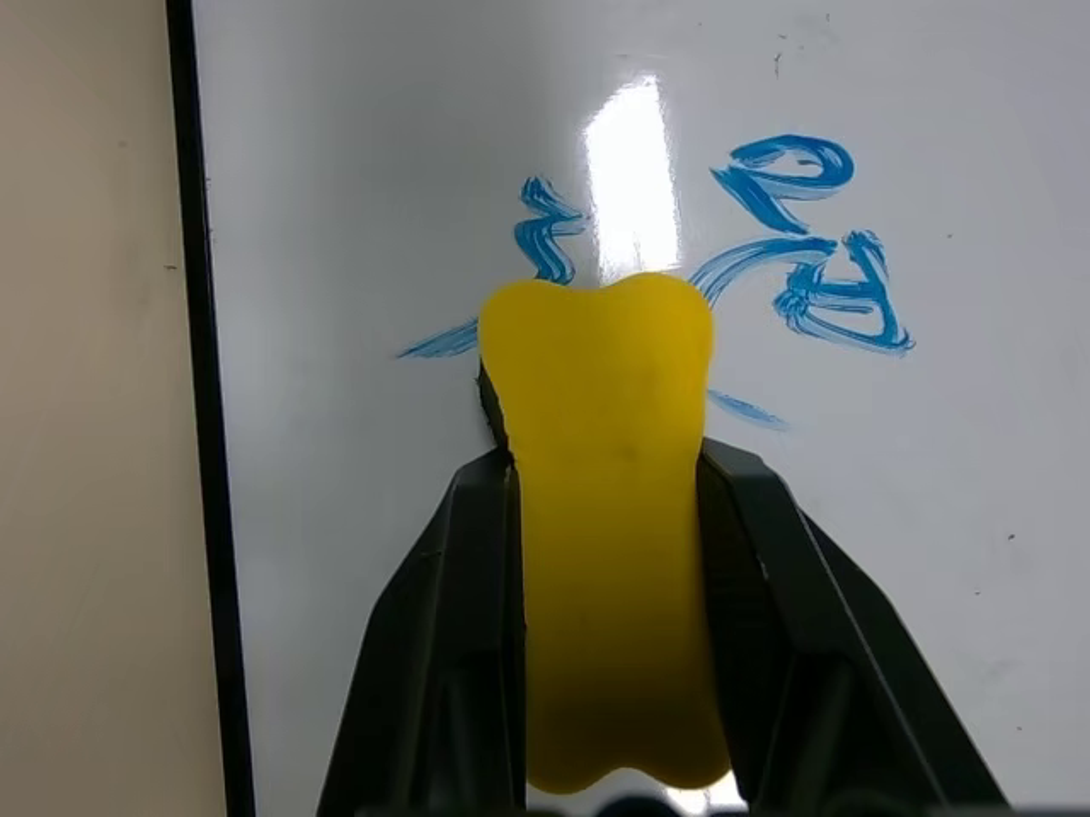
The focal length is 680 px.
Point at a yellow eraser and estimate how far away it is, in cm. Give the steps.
Location: (607, 560)
Endpoints: (593, 290), (612, 769)
Apparent size = √((612 − 593)² + (769 − 290)²) = 479 px
True size ≈ 6.0 cm
Distance from the camera = focal length × true size / apparent size = 680 × 6.0 / 479 = 8.5 cm
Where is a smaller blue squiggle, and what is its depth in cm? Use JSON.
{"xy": [547, 227], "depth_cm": 11.5}
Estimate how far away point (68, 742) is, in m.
0.109
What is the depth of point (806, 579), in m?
0.067
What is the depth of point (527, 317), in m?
0.091
